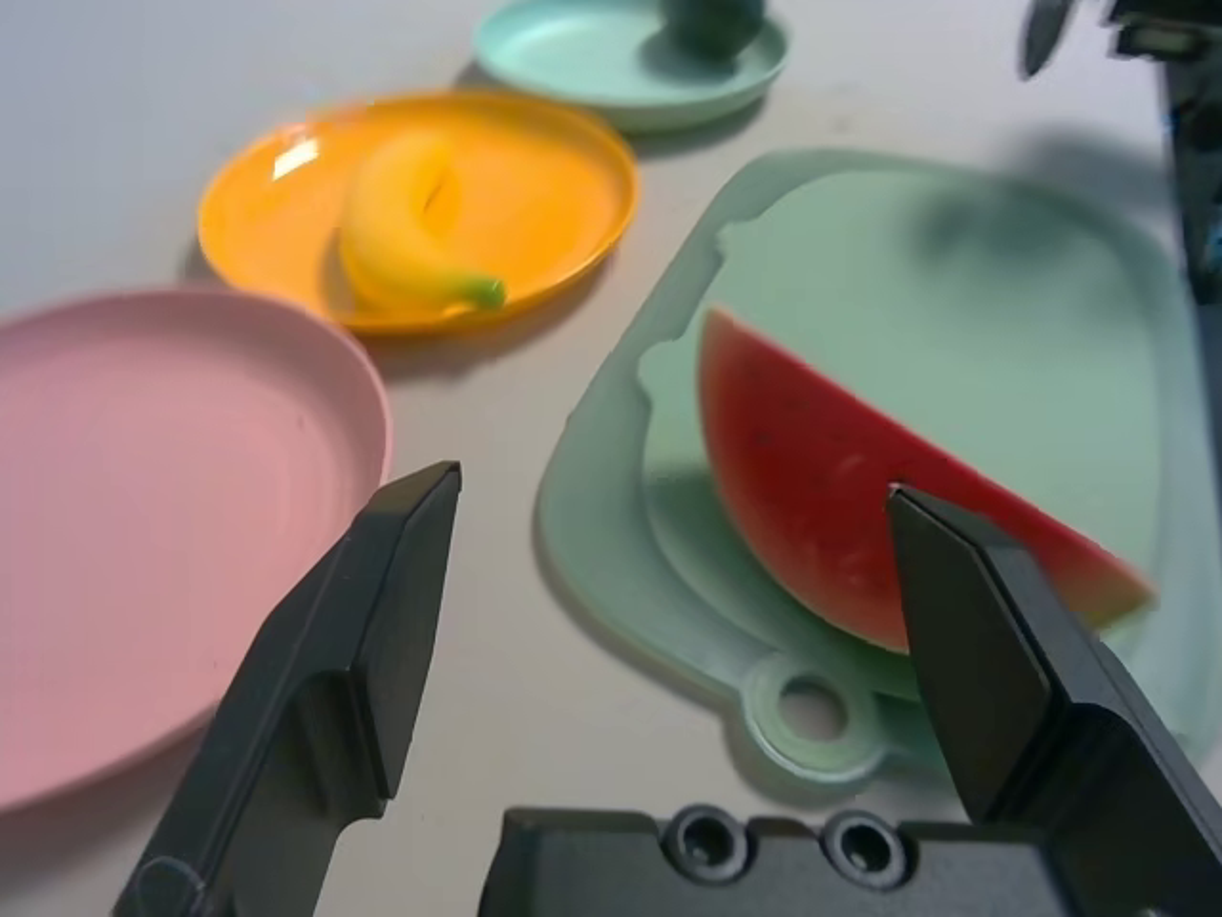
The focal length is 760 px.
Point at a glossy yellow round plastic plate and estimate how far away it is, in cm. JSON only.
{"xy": [537, 199], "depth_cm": 38.2}
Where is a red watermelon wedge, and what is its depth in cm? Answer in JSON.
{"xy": [804, 457], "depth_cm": 20.9}
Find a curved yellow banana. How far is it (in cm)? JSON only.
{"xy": [396, 262], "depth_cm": 30.8}
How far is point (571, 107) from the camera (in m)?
0.415
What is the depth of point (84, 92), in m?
0.467
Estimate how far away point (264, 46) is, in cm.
51.1
